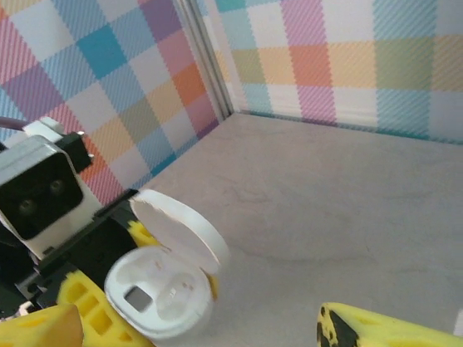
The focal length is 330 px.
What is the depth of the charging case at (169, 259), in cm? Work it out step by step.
Physical span ≈ 5.9 cm
Edges: (144, 335), (187, 206)
Span in pixels = √((187 - 144)² + (335 - 206)²) = 136 px
Distance = focal length × physical span / span in pixels = 330 × 5.9 / 136 = 14.3 cm
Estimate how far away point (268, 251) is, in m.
0.511
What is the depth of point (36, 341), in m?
0.071
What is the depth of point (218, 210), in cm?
63.1
